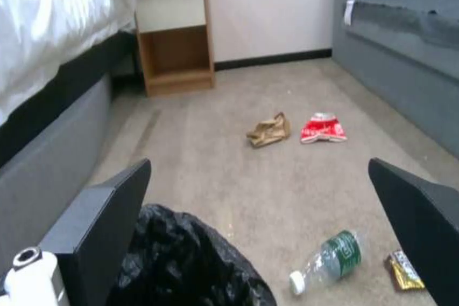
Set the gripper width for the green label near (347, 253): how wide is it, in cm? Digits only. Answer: 5.1
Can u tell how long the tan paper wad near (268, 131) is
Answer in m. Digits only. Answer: 0.169
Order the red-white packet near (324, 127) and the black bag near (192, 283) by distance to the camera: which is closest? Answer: black bag
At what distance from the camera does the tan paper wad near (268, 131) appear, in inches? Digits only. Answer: 39.4
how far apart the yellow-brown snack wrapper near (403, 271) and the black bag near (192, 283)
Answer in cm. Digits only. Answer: 46.9
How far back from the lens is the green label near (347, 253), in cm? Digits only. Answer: 52.2
